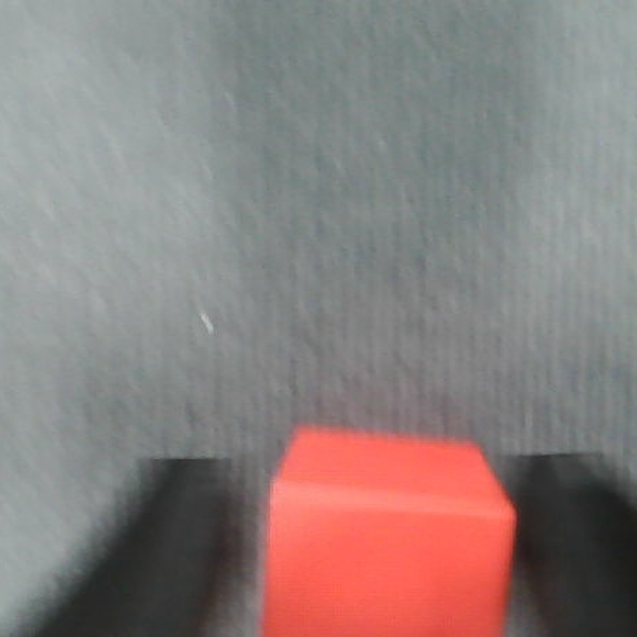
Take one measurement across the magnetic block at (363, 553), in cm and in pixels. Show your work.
Actual size ≈ 3.4 cm
Edge pixels: (268, 548), (510, 562)
Apparent size = √((510 - 268)² + (562 - 548)²) = 242 px
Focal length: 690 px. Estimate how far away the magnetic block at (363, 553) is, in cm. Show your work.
Depth = focal length × actual size / apparent size = 690 × 3.4 / 242 = 9.7 cm
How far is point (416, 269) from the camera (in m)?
0.133
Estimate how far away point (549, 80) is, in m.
0.131
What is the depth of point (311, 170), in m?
0.131
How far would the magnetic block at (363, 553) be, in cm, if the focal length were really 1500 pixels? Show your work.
Depth = focal length × actual size / apparent size = 1500 × 3.4 / 242 = 21.1 cm
